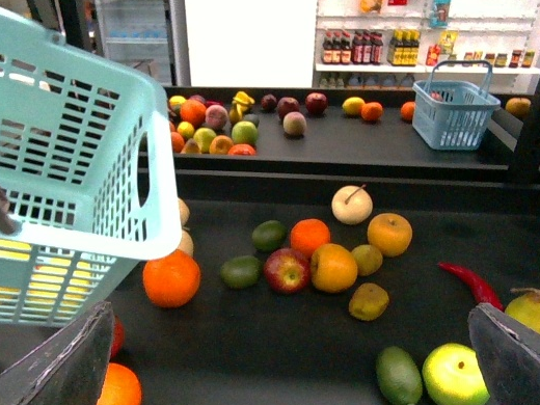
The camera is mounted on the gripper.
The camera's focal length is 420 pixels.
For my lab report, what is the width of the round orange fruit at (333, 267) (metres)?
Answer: Around 0.082m, I'd say.
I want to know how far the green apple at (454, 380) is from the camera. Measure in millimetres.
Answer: I'd estimate 519mm.
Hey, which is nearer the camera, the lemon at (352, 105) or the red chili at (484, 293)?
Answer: The red chili is nearer the lens.
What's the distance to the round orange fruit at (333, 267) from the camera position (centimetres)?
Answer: About 71.4cm from the camera.
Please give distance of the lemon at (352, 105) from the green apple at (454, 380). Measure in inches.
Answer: approx 53.1in
